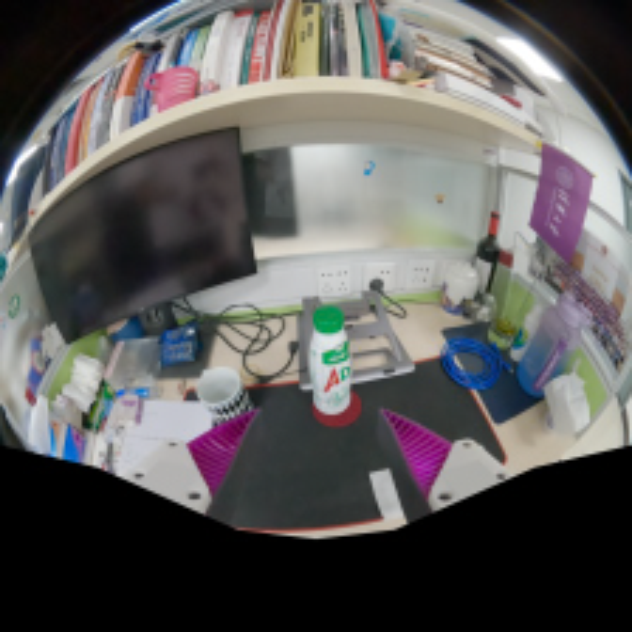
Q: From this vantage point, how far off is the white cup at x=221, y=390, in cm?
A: 39.1 cm.
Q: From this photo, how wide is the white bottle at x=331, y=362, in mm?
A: 50 mm.
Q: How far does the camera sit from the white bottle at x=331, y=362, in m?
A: 0.328 m.
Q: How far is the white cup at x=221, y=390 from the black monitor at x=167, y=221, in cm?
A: 32.3 cm.
